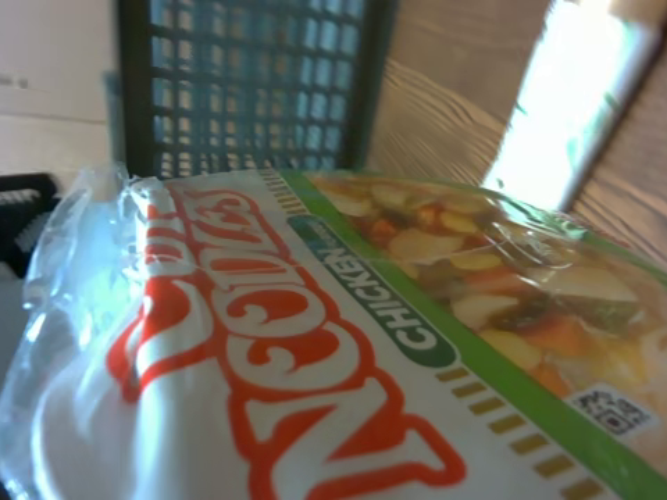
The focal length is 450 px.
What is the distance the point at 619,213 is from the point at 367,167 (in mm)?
354

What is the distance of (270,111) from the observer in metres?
0.48

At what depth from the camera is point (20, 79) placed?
711 mm

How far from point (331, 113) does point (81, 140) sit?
499mm

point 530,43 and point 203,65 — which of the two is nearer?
point 530,43

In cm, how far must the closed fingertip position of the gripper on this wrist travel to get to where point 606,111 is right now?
20.8

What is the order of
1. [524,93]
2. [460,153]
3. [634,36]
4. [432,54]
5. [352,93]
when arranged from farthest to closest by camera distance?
[352,93] → [432,54] → [460,153] → [524,93] → [634,36]

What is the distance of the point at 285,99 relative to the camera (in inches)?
18.99

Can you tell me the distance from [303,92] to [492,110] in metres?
0.22

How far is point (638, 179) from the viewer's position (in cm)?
22.3

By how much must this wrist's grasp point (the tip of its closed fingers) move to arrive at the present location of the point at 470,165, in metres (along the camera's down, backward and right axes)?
(-0.102, -0.264, 0.106)

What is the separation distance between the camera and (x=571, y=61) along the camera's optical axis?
0.21m

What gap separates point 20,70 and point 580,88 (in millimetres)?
798

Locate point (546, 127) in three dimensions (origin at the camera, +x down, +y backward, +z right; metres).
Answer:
(-0.066, -0.234, 0.114)

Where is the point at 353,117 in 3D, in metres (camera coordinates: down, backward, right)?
(-0.155, -0.526, 0.024)

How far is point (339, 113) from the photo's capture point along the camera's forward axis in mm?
516

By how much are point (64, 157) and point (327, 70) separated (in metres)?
0.54

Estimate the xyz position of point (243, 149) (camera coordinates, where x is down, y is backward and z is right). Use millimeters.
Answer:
(-110, -496, -97)

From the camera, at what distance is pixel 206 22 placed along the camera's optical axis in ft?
1.36

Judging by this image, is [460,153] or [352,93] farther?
[352,93]

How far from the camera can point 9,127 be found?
735mm

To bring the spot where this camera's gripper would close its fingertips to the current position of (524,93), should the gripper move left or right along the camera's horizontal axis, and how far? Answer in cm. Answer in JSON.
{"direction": "right", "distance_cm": 10.4}

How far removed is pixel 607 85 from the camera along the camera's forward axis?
0.690 ft

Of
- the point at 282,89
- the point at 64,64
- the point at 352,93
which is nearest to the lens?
the point at 282,89

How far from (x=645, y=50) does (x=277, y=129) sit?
364mm

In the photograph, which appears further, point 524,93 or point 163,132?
point 163,132
